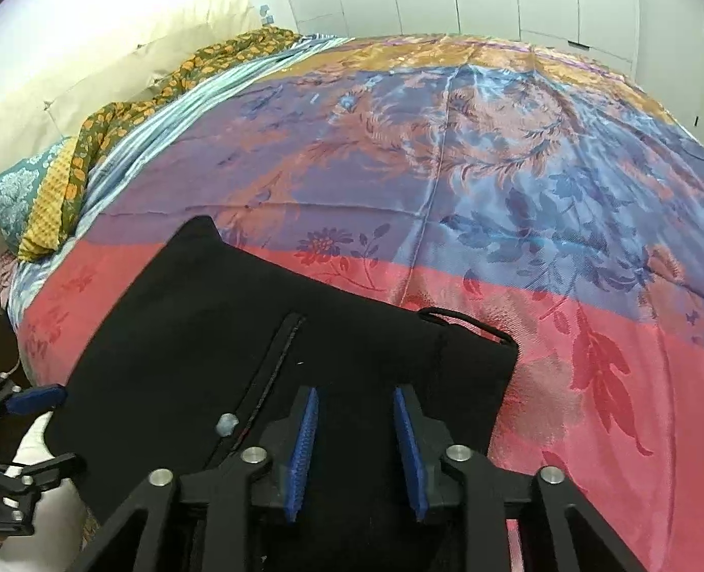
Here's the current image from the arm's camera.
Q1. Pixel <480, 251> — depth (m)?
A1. 0.231

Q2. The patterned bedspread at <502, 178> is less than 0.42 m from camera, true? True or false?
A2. True.

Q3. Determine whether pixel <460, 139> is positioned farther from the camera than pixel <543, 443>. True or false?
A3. True.

